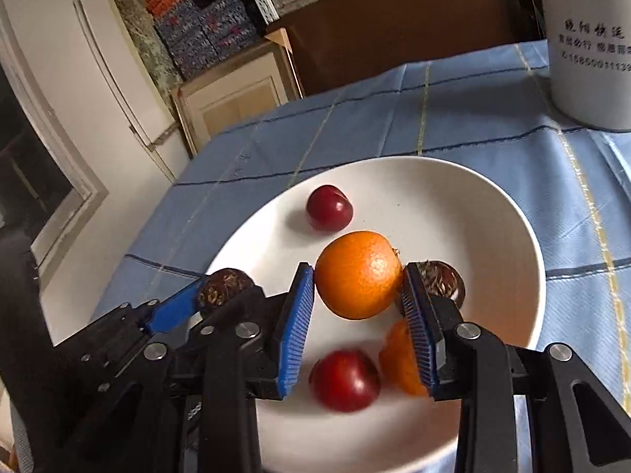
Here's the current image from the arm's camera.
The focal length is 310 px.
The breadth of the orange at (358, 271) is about 3.4 centimetres.
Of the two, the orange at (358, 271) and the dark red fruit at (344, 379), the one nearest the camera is the orange.
